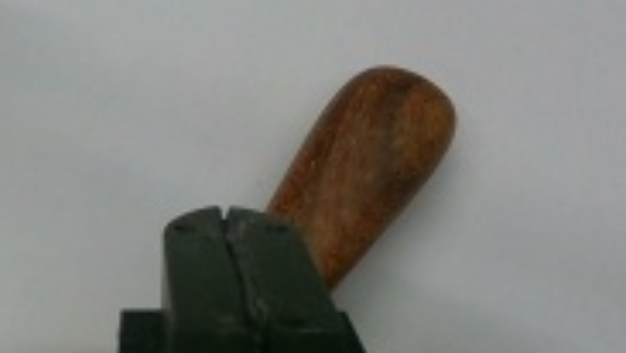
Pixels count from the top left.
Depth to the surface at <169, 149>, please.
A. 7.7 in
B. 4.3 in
A
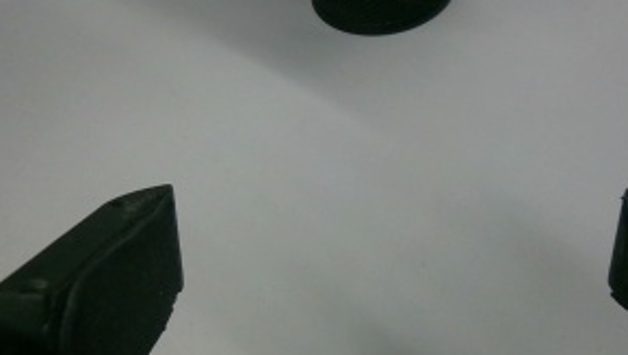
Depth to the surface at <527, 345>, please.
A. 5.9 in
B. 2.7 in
A
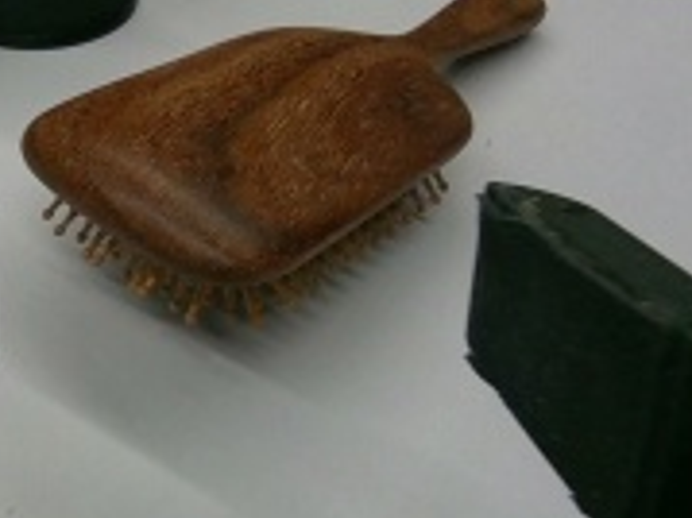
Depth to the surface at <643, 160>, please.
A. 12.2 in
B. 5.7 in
A
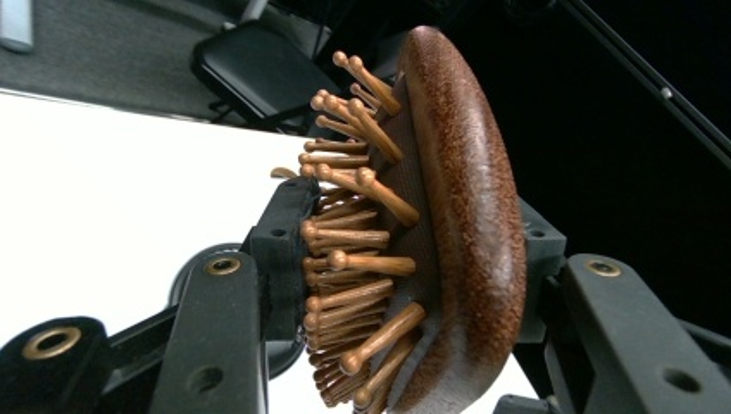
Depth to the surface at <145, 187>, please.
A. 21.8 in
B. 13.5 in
B
